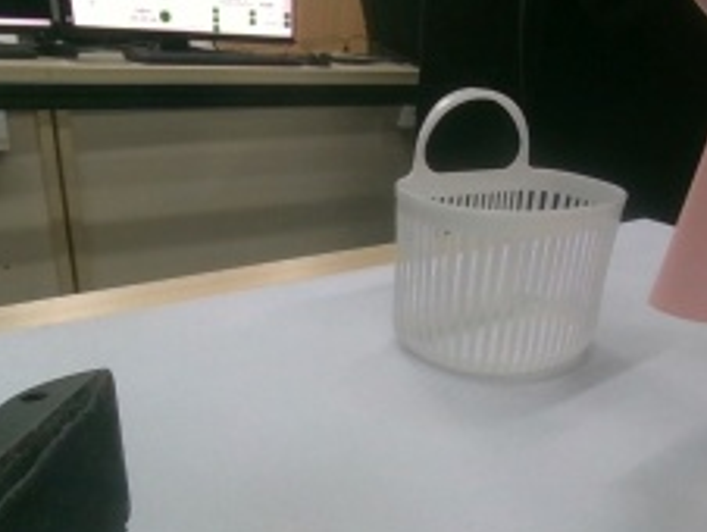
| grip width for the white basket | 11.8 centimetres |
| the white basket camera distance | 32.7 centimetres |
